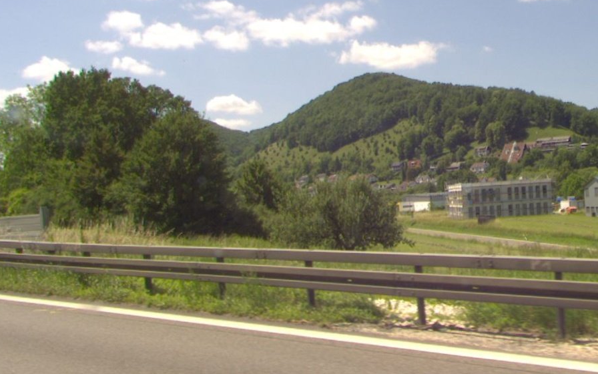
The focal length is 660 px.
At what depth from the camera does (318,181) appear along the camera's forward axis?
49914 millimetres

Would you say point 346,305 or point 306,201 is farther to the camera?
point 306,201

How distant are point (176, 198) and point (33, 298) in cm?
4271

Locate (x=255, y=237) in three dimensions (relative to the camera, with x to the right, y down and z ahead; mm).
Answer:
(-3146, 3779, 52059)

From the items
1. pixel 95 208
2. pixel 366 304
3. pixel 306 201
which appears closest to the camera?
pixel 366 304

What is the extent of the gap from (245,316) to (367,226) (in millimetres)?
38999

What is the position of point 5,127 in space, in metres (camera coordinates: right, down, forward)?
(-34.69, -6.80, 87.75)

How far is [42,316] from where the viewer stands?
1066 cm

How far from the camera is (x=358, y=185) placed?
49.8 m

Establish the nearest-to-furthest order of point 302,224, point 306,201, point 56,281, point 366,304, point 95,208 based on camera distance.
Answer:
point 366,304 → point 56,281 → point 302,224 → point 306,201 → point 95,208

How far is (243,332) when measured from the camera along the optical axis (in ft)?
28.7

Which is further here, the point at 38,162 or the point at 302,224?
the point at 38,162

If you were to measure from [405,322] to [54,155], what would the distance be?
224ft

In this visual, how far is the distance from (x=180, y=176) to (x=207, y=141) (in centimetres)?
344

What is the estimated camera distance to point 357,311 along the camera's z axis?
31.0 ft

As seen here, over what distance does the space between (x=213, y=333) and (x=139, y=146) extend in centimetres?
5032

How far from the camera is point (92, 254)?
14.4 meters

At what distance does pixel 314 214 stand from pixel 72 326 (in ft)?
138

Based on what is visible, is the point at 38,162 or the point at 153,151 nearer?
the point at 153,151

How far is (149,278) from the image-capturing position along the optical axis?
12.8 m

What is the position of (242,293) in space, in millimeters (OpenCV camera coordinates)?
(-900, 1732, 11377)

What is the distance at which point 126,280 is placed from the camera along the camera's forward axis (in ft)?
45.5

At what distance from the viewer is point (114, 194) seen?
2309 inches
